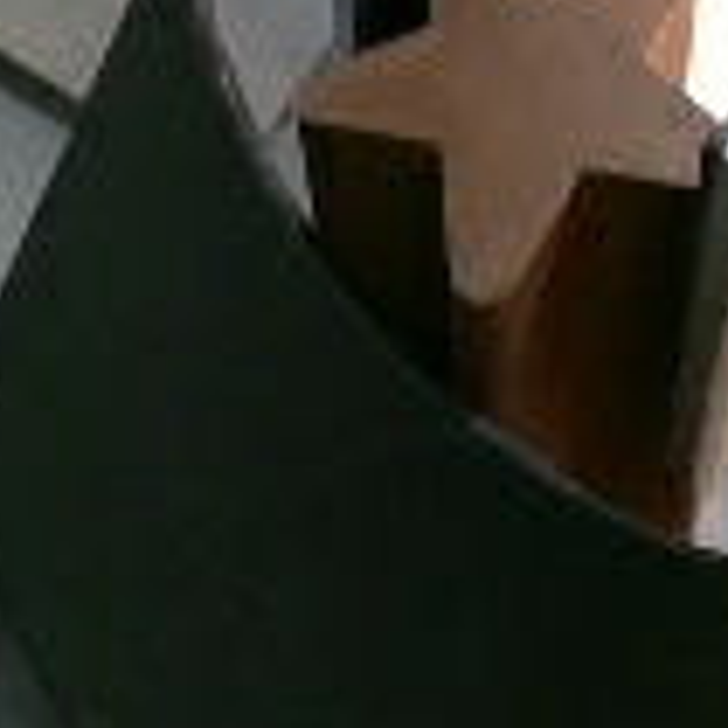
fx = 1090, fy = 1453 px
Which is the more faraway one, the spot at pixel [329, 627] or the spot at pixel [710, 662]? the spot at pixel [329, 627]
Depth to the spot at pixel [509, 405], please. roughly 12.0 cm
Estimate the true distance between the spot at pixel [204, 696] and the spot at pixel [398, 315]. roughly 4.2 cm
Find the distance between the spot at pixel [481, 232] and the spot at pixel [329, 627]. roughly 3.7 cm
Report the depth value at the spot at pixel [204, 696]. roughly 13.1 cm
